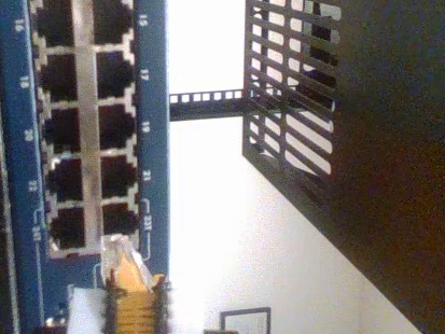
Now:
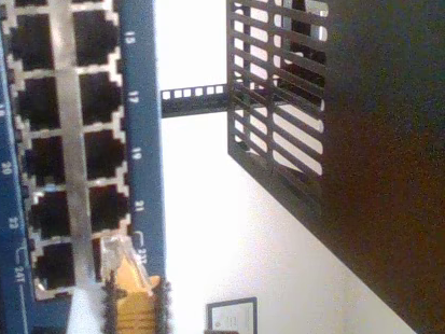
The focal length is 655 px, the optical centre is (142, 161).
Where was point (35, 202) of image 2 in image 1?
[52, 167]
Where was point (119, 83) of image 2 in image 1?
[131, 62]
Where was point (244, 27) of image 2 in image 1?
[262, 31]
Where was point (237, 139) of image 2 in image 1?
[252, 140]
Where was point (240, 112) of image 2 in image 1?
[256, 114]
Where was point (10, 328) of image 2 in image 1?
[26, 282]
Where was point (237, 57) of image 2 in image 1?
[254, 60]
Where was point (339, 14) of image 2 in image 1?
[351, 19]
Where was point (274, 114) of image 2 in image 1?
[287, 115]
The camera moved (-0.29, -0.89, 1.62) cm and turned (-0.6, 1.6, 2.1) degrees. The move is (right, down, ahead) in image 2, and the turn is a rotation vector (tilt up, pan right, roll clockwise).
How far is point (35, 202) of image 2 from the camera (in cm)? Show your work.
Same point in image 1: (52, 167)
Lens distortion: small
Without the rotation = (52, 167) rotated by (0.6, -1.6, -2.1) degrees = (33, 164)
Disparity in y = 164 - 202 = -38 px
Pixels from centre = 164 - 161 = 3 px
Depth = (focal length * move down - pixels from centre * move ahead) / disparity = (655 * (-0.89) - 3 * 1.62) / (-38) = (-582.95 - 4.86) / (-38) = -587.81 / (-38) = 15.5 cm
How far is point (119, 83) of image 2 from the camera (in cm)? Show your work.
Same point in image 1: (131, 62)
Lens distortion: small
Without the rotation = (131, 62) rotated by (0.6, -1.6, -2.1) degrees = (109, 56)
Disparity in y = 56 - 83 = -27 px
Pixels from centre = 56 - 161 = -105 px
Depth = (focal length * move down - pixels from centre * move ahead) / disparity = (655 * (-0.89) - (-105) * 1.62) / (-27) = (-582.95 - (-170.1)) / (-27) = -412.85 / (-27) = 15.3 cm
